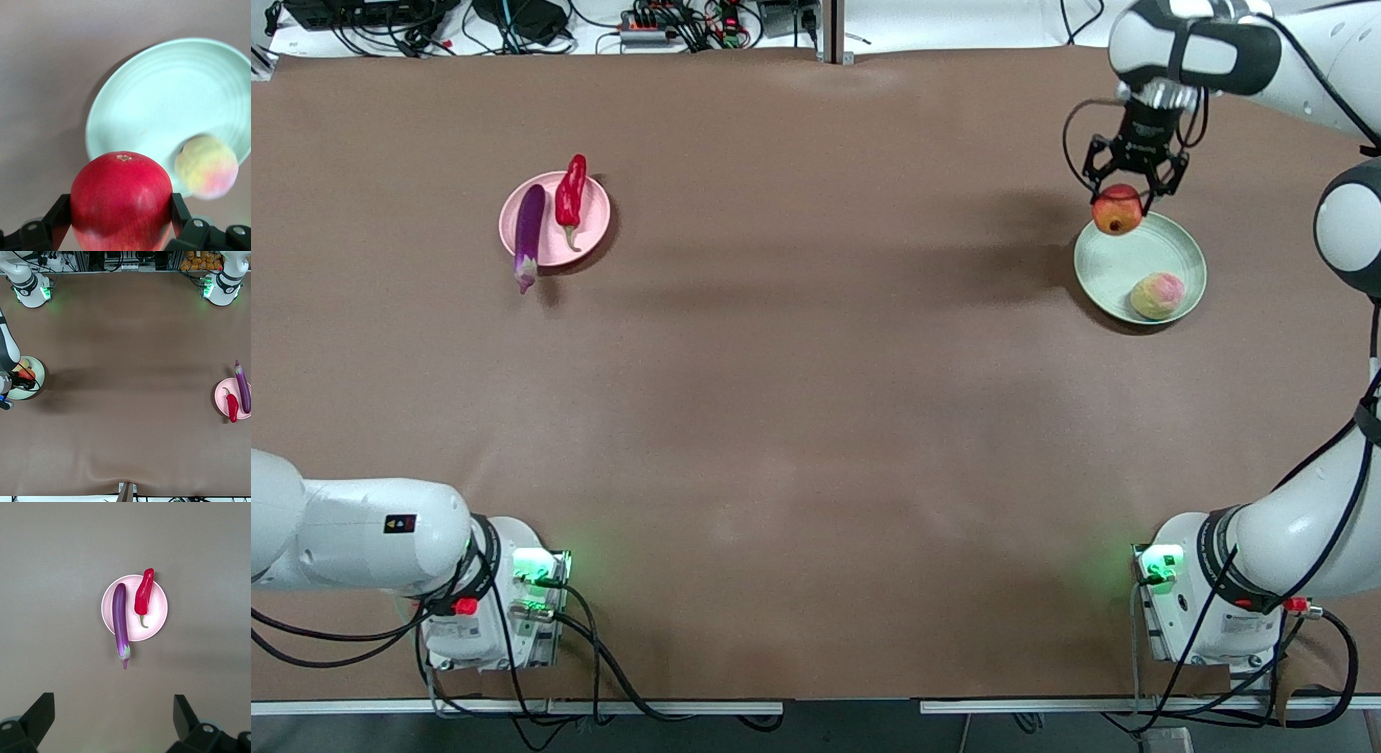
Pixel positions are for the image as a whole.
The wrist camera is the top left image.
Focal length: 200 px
Is the peach at (206, 167) small enough across to fit a 46 millimeters opening?
A: No B: Yes
=> A
